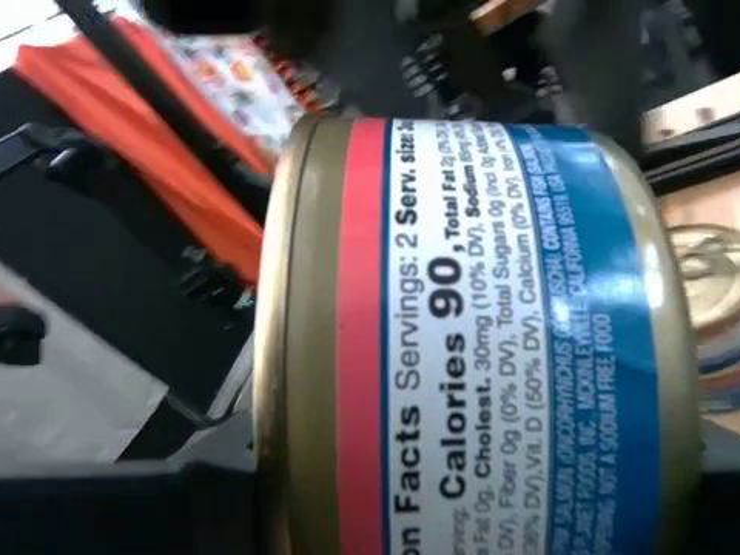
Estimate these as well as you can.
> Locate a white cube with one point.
not in view
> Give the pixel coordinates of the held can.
<475, 333>
